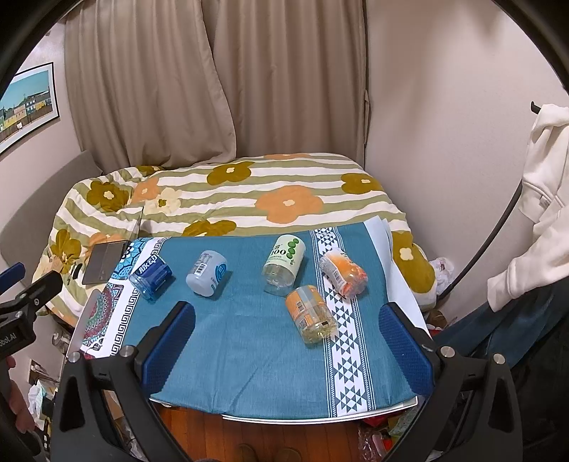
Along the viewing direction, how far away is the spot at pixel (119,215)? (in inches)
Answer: Roughly 38.4 inches
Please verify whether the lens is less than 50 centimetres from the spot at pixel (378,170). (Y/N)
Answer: N
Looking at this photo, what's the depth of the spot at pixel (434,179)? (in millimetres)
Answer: Roughly 761 millimetres
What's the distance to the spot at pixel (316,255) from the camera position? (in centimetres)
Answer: Roughly 47.8 centimetres
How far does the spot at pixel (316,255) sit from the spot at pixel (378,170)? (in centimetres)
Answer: Roughly 107.4 centimetres
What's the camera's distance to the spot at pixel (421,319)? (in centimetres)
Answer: Roughly 27.7 centimetres
